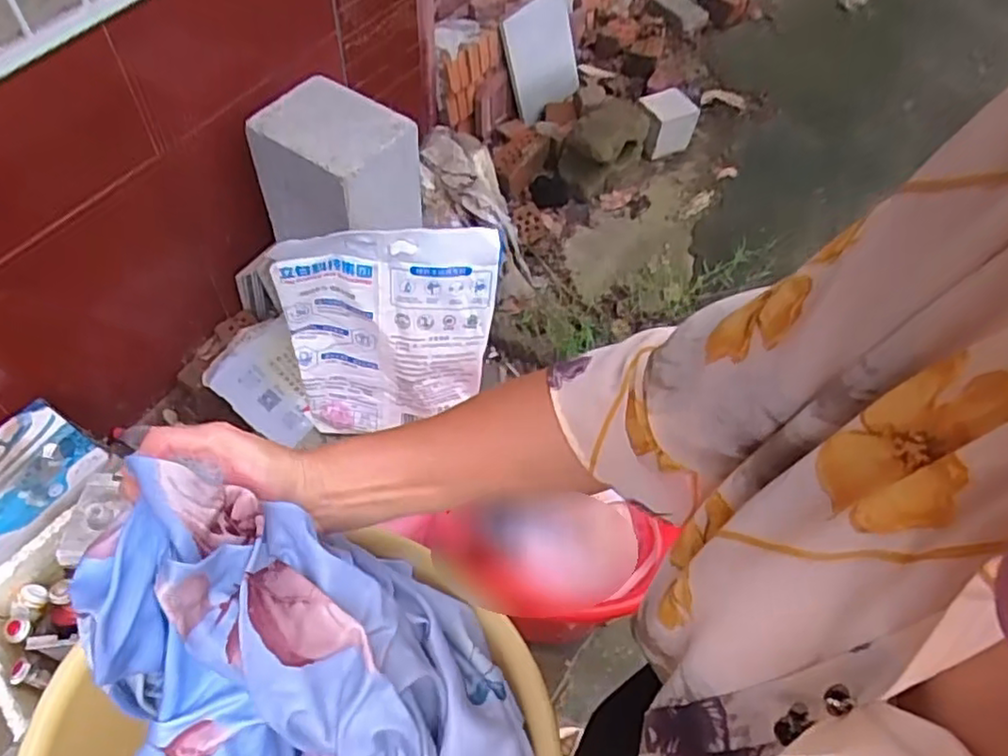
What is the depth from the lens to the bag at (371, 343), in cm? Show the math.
Edges: (269, 272), (499, 272)
True size across the line of sight ≈ 36.5 cm
Size in pixels = 499 - 269 = 230 px
Focal length ≈ 670 px
Distance from the camera = focal length · true size / size in pixels = 670 · 36.5 / 230 = 106.3 cm
